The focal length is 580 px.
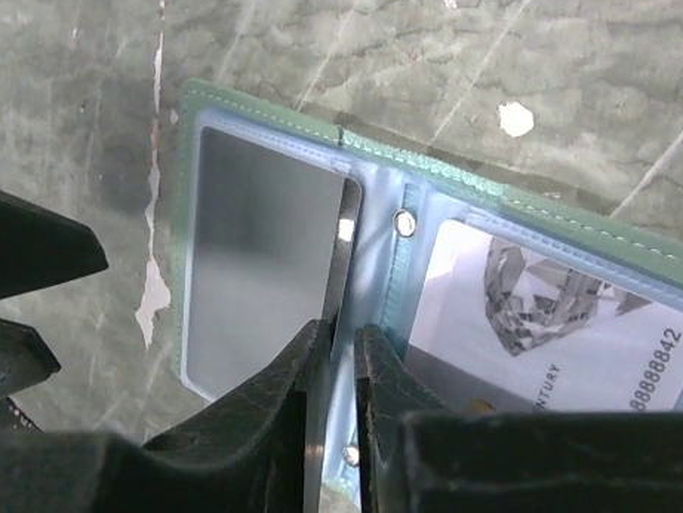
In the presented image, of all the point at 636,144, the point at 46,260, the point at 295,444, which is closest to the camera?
the point at 295,444

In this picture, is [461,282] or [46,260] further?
[46,260]

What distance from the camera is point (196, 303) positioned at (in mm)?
194

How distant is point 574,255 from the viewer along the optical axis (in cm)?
11.3

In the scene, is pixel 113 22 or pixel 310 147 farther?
pixel 113 22

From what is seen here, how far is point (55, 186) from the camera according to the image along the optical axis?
242 millimetres

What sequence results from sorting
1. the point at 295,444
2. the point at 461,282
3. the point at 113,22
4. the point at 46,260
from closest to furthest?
the point at 295,444 → the point at 461,282 → the point at 46,260 → the point at 113,22

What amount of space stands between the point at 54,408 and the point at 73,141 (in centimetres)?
14.6

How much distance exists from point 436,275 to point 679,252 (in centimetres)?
4.9

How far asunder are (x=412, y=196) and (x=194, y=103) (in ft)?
0.265

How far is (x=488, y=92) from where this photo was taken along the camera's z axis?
0.394ft

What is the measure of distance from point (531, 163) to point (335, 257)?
0.055 meters

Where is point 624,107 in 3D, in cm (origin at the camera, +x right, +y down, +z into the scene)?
(5.2, -2.7, 10.5)

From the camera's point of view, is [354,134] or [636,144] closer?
[636,144]

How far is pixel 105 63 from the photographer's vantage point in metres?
0.201

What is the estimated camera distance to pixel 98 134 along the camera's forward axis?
0.701 feet

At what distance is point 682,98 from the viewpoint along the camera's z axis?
0.099 metres

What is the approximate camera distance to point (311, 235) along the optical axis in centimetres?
15.4

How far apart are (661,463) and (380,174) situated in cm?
11.2

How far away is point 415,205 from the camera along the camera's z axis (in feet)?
0.439

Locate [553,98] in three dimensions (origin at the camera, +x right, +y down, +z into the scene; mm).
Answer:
(41, -31, 112)

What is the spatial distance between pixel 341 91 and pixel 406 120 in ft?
0.065

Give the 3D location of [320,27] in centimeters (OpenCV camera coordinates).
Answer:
(-0.5, -5.6, 14.3)
